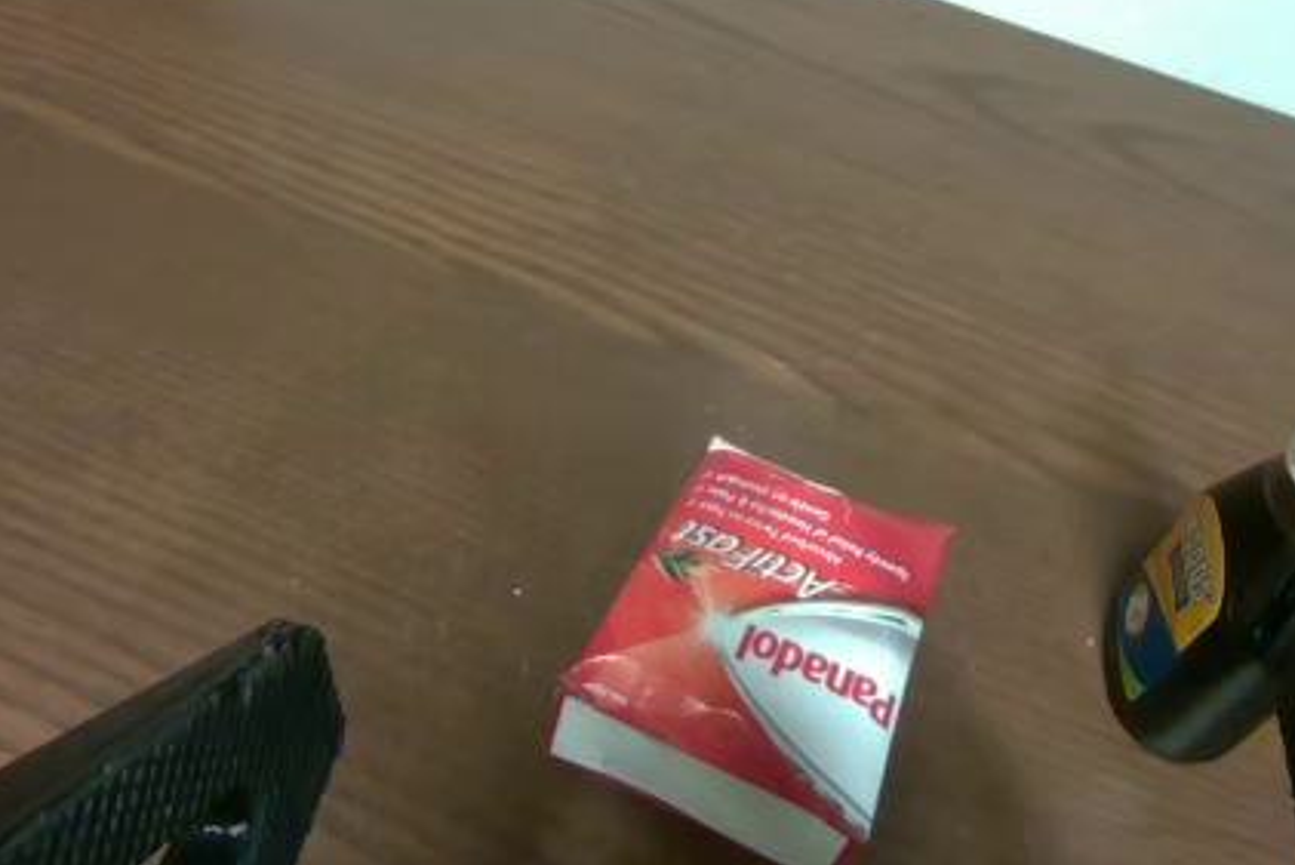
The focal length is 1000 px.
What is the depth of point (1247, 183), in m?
0.512
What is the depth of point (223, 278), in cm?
31.6
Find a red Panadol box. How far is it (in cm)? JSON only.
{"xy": [733, 687], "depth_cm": 21.7}
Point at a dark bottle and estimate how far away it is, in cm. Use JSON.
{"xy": [1265, 558], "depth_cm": 22.3}
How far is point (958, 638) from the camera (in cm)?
27.7
